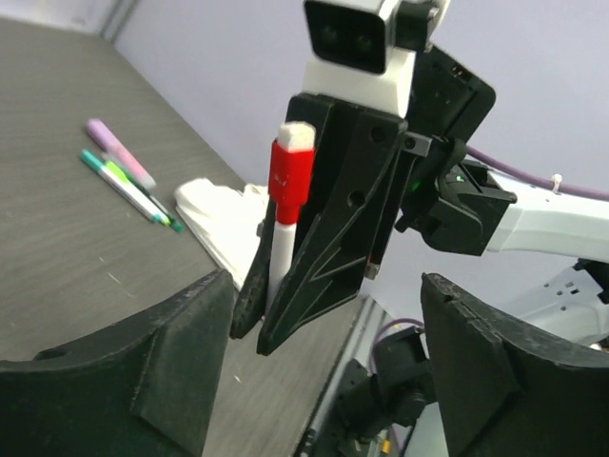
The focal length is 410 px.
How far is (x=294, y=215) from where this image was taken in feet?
0.55

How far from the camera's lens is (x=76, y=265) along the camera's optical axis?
1.390ft

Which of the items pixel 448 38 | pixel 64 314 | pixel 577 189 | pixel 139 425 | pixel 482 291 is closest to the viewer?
pixel 139 425

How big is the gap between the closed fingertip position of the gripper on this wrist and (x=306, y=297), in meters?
0.05

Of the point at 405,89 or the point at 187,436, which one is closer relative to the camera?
the point at 187,436

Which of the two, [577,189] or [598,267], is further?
[598,267]

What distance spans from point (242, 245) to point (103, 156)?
0.21 metres

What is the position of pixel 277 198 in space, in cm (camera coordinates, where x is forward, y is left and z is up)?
(16.1, 1.0, 1.2)

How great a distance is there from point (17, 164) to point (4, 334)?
0.21m

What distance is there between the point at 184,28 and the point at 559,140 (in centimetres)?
68.4

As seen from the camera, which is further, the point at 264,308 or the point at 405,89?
the point at 405,89

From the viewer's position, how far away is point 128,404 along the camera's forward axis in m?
0.08

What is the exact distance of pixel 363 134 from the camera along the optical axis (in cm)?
19.5

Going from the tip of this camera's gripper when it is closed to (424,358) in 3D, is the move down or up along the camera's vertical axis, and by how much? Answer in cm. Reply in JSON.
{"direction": "down", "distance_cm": 12.6}

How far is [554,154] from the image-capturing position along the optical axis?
63.1cm

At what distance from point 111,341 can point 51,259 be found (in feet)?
1.26

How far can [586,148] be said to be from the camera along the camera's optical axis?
24.15 inches

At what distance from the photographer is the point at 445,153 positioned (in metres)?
0.29

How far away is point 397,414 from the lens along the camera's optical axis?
451 millimetres

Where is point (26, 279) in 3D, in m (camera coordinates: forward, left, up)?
(0.380, 0.247, -0.045)

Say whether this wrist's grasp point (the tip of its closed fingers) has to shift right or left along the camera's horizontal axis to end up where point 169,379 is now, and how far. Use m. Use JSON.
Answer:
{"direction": "left", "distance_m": 0.038}

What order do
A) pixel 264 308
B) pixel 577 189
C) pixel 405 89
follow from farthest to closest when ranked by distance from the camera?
pixel 577 189
pixel 405 89
pixel 264 308

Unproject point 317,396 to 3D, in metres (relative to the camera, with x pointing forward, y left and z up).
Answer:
(0.522, -0.017, -0.214)

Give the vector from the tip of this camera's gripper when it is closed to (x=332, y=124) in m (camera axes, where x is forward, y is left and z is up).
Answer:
(0.061, -0.007, 0.072)

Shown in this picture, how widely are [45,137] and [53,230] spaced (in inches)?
5.89

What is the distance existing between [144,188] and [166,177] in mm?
70

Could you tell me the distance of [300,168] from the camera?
154 mm
